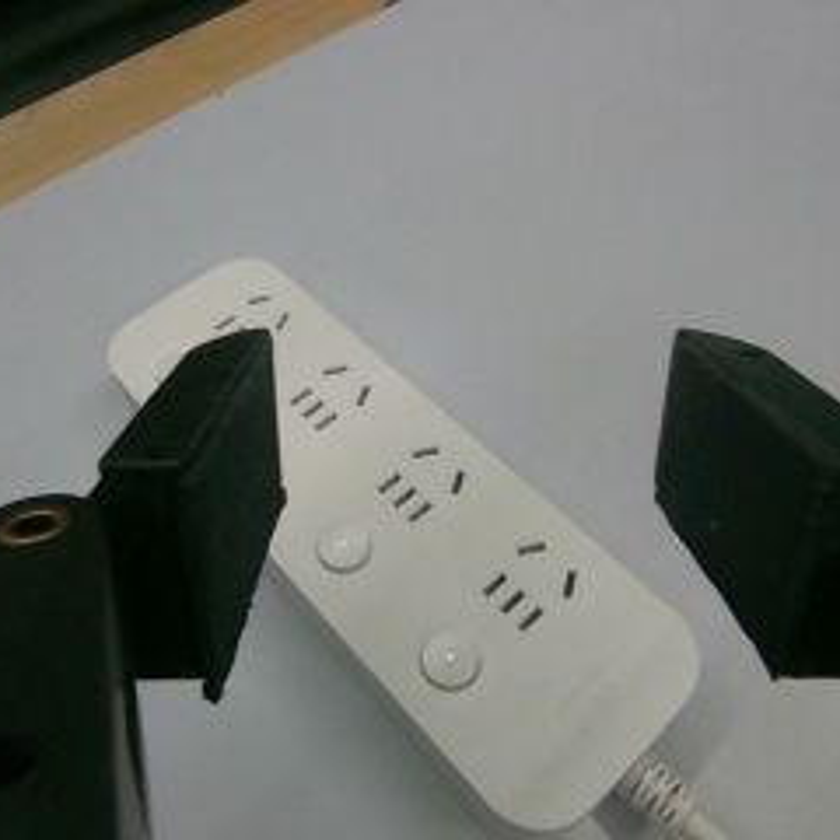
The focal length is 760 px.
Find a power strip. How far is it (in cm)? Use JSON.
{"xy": [526, 659], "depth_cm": 19.0}
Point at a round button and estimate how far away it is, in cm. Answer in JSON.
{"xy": [449, 652], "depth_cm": 19.0}
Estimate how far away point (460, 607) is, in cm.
19.8
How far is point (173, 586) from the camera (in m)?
0.08
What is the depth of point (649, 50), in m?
0.39
